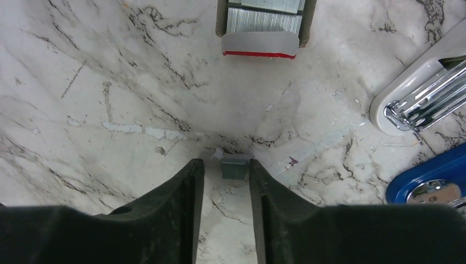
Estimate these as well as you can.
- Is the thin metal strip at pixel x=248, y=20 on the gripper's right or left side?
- That's right.
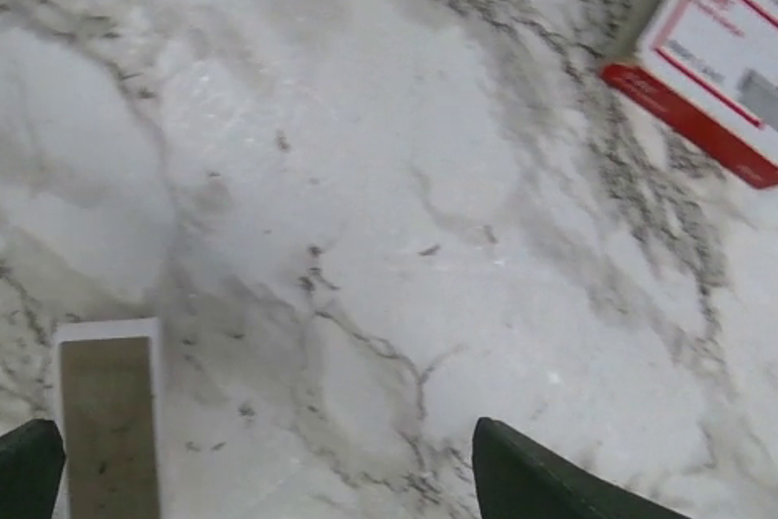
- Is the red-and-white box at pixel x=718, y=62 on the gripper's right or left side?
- That's right.
